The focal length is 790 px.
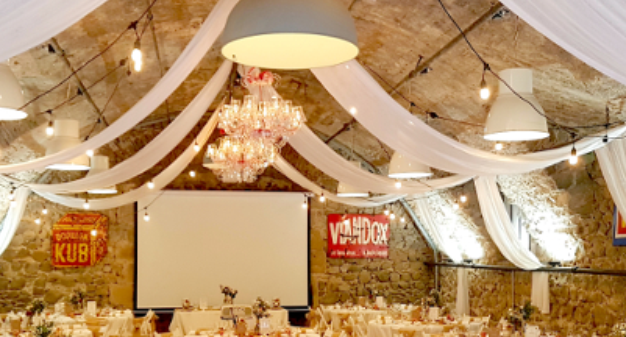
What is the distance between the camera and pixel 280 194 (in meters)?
15.5

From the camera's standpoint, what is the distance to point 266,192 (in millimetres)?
15437

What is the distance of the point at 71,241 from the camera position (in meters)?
14.5

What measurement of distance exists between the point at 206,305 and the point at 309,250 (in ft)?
9.46

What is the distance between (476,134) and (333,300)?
6.22 m

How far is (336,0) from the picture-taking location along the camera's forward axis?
2.87m

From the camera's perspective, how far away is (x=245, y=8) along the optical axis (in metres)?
2.79

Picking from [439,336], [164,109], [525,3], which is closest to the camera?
[525,3]

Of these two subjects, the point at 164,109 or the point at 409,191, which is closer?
the point at 409,191

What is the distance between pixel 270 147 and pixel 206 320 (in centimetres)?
523

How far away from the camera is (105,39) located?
831cm

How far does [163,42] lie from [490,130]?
4.49 meters

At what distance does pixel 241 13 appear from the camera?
2797 mm

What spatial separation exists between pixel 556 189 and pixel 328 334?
356 centimetres

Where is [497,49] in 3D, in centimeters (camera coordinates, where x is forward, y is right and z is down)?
(759, 177, -115)

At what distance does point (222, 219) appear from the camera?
15174 millimetres

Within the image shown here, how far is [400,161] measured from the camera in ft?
29.4

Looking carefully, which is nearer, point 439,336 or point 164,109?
point 439,336

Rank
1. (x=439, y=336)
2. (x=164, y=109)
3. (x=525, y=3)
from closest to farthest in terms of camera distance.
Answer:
(x=525, y=3) → (x=439, y=336) → (x=164, y=109)

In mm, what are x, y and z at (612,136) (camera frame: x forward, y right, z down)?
(6898, 2625, -279)

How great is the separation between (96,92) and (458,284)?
7046mm

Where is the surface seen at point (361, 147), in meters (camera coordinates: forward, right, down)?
(14.69, 0.90, -0.39)
